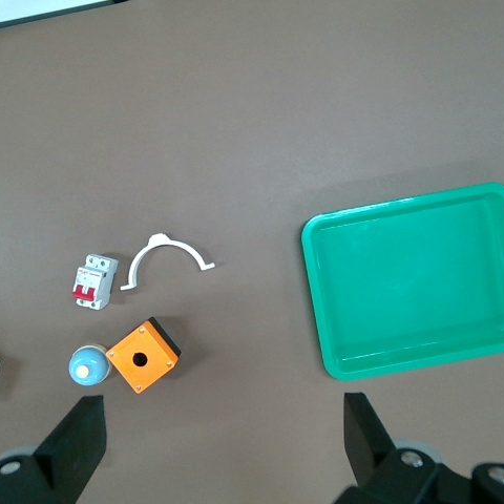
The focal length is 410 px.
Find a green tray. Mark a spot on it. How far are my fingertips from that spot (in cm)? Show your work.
Where the fingertips would meet: pixel (224, 401), depth ~ 16.4 cm
Green tray: pixel (418, 278), depth ~ 64.4 cm
Forward = object depth - fingertip depth = 64.4 - 16.4 = 48.0 cm
Right of the fingertips ~ 27.6 cm
Down from the fingertips ~ -2.0 cm
Distance = sqrt(forward**2 + right**2 + down**2) = sqrt(48.0**2 + 27.6**2 + (-2.0)**2) = 55.4 cm
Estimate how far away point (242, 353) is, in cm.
65.7
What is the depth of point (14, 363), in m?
0.662
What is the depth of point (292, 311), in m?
0.652
